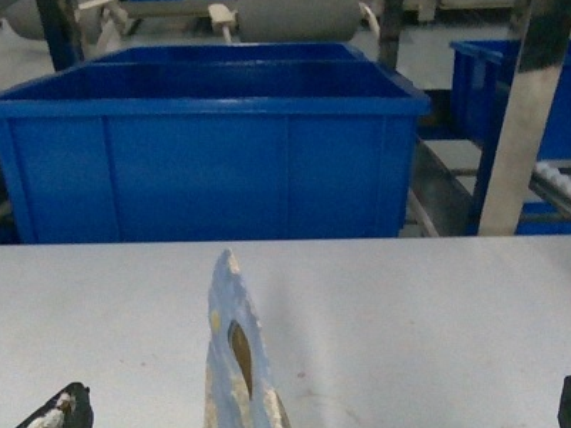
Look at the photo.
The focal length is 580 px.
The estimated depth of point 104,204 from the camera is 62.3 centimeters.
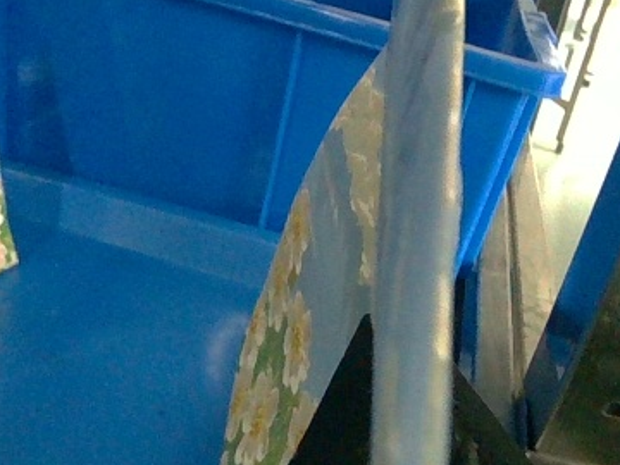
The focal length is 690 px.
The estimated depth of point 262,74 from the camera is 39.8 centimeters.
